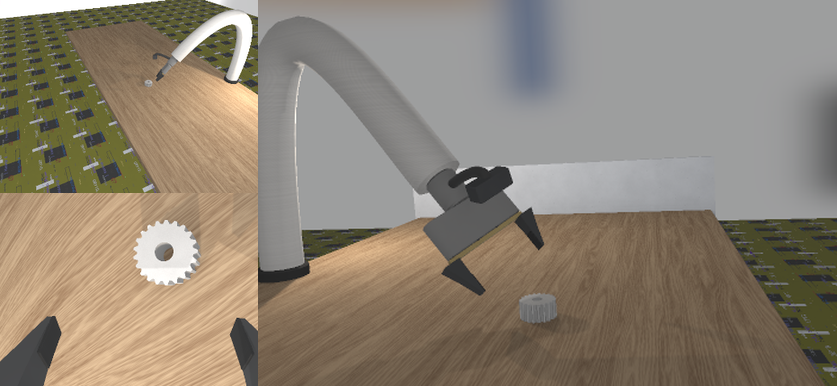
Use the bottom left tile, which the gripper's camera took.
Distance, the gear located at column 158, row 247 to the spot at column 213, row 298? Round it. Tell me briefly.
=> 6cm or so.
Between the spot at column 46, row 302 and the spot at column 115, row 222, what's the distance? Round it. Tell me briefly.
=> I'd say 12cm.
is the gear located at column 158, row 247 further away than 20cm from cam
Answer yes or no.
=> no
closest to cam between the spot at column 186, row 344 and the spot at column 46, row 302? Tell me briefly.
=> The spot at column 186, row 344 is in front.
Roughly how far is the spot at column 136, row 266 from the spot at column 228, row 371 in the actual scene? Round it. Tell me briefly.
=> Around 11cm.
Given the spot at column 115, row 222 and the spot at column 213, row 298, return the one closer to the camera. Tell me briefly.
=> The spot at column 213, row 298, by the look of it.
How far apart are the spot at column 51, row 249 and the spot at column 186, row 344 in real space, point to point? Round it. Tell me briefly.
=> About 18cm apart.
